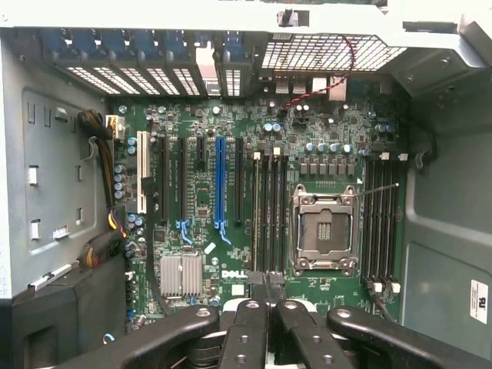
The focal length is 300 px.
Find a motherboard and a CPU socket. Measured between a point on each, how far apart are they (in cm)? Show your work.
Motherboard: pixel (269, 188), depth ≈ 33.3 cm
CPU socket: pixel (324, 232), depth ≈ 33.6 cm
Difference in the image plane ≈ 7.8 cm
Depth difference = 33.6 - 33.3 = 0.3 cm
Distance = √(difference in the image plane² + depth difference²) = √(7.8² + 0.3²) = 7.8 cm
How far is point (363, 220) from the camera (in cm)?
33.9
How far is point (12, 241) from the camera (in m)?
0.190
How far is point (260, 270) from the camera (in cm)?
33.5
